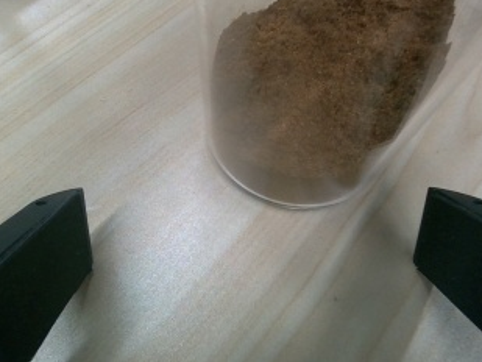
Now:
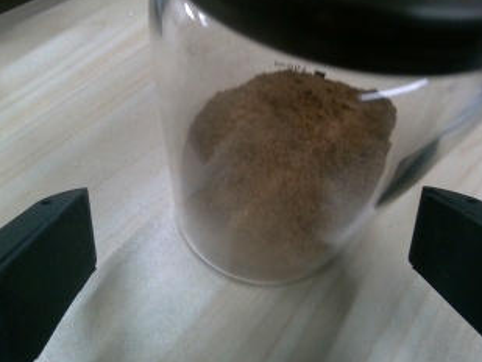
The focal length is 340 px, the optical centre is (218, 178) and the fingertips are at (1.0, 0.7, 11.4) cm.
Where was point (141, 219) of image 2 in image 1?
[170, 148]
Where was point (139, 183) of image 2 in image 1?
[168, 114]
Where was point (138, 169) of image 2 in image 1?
[165, 100]
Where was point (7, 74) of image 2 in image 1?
[27, 15]
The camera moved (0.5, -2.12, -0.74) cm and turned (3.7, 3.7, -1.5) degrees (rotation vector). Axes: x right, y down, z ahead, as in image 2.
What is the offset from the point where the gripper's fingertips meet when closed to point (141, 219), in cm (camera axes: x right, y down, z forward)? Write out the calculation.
Match in image 1: (170, 148)
Lens distortion: small
Corrected for the turn = (170, 148) rotated by (-3.7, -3.7, 1.5) degrees = (148, 168)
Disparity in y = 168 - 219 = -51 px
Pixels from centre = 168 - 178 = -10 px
Depth = (focal length · move down - pixels from centre · move ahead) / disparity = (340 · (-2.12) - (-10) · (-0.74)) / (-51) = (-720.8 - 7.4) / (-51) = -728.2 / (-51) = 14.3 cm
Right of the camera = (x - centre x) · depth / focal length = (141 - 218) · 14.3 / 340 = -3.2 cm
Down from the camera = (y - centre y) · depth / focal length = (219 - 178) · 14.3 / 340 = 1.7 cm
Offset = (right, down, depth) - fingertips = (-3.2, 1.7, 14.3) - (1.0, 0.7, 11.4) = (-4.2, 1.0, 2.9) cm
Between the fingers? no
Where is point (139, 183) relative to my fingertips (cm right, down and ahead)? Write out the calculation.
Match in image 1: (168, 114)
Lens distortion: small
Corrected for the turn = (168, 114) rotated by (-3.7, -3.7, 1.5) degrees = (147, 134)
Disparity in y = 134 - 183 = -49 px
Pixels from centre = 134 - 178 = -44 px
Depth = (focal length · move down - pixels from centre · move ahead) / disparity = (340 · (-2.12) - (-44) · (-0.74)) / (-49) = (-720.8 - 32.56) / (-49) = -753.36 / (-49) = 15.4 cm
Right of the camera = (x - centre x) · depth / focal length = (139 - 218) · 15.4 / 340 = -3.6 cm
Down from the camera = (y - centre y) · depth / focal length = (183 - 178) · 15.4 / 340 = 0.2 cm
Offset = (right, down, depth) - fingertips = (-3.6, 0.2, 15.4) - (1.0, 0.7, 11.4) = (-4.6, -0.5, 4.0) cm
Between the fingers? no
